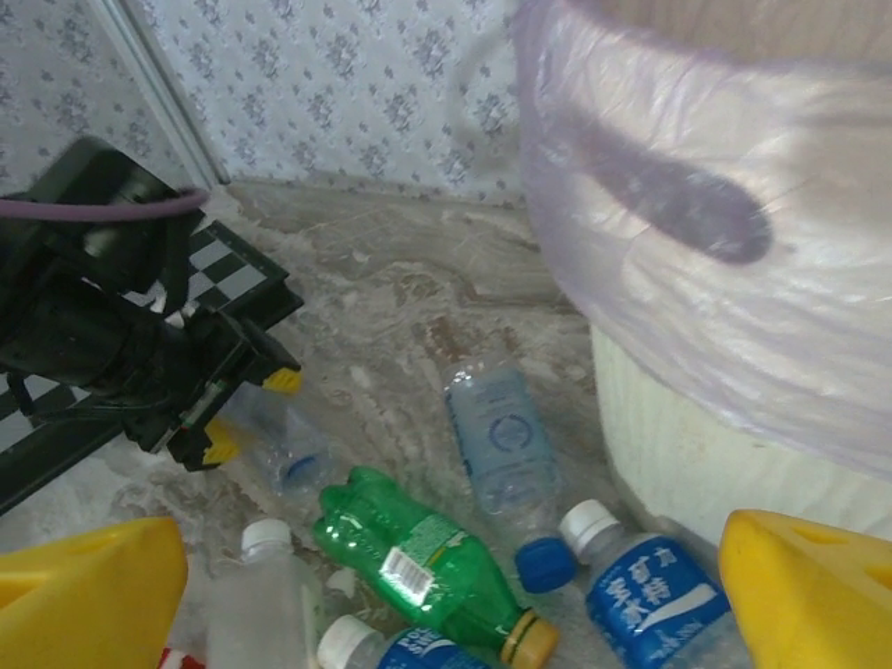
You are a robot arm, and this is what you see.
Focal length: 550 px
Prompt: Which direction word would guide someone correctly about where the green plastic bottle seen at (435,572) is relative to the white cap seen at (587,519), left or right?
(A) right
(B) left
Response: (B) left

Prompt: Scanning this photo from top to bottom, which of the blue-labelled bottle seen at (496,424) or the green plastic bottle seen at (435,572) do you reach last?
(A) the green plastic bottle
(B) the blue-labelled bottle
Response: (A) the green plastic bottle

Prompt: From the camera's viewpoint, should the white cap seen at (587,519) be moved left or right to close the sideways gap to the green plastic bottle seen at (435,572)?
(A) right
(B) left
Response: (B) left

